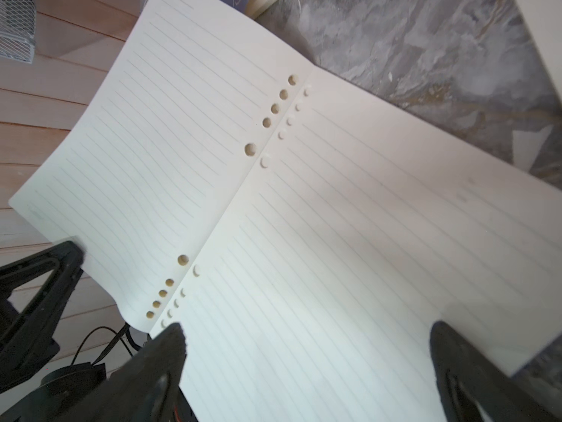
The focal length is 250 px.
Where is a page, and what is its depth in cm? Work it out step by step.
Position in the image: (133, 188)
Endpoints: (85, 257), (247, 19)
Size in pixels = sqrt((247 - 85)^2 + (257 - 19)^2) = 288 px
Actual size: about 19.3 cm
Depth = focal length * actual size / size in pixels = 250 * 19.3 / 288 = 16.8 cm
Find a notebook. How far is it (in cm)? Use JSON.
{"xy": [274, 214], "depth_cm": 14.9}
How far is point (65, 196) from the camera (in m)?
0.188
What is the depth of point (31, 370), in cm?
18.2
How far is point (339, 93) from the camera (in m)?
0.139
